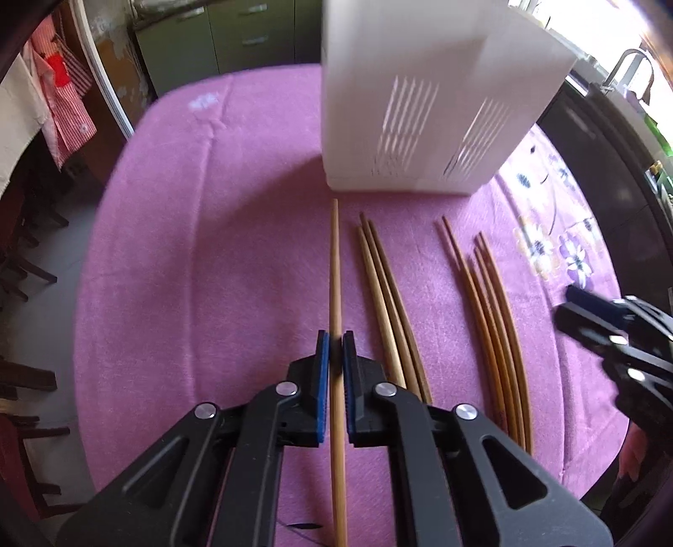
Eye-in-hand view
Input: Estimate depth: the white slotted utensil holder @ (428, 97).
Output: Depth: 10.3 centimeters.
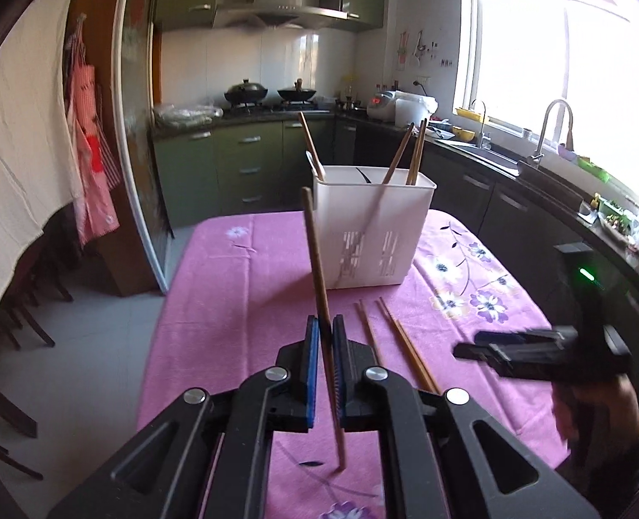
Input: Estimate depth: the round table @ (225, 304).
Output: Depth: 33.2 centimeters.
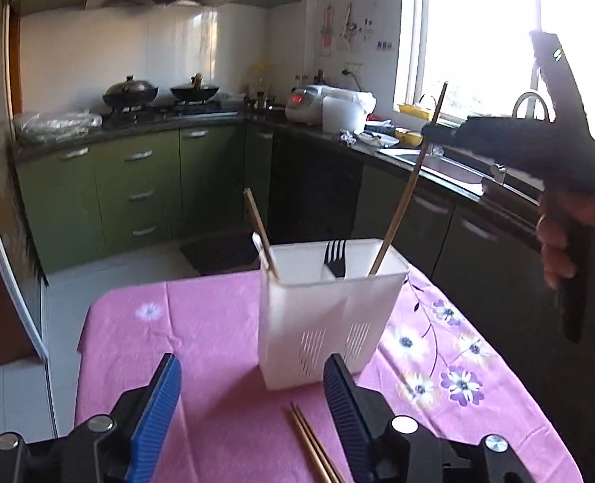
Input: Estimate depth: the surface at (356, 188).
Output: Depth: 126.5 centimeters.
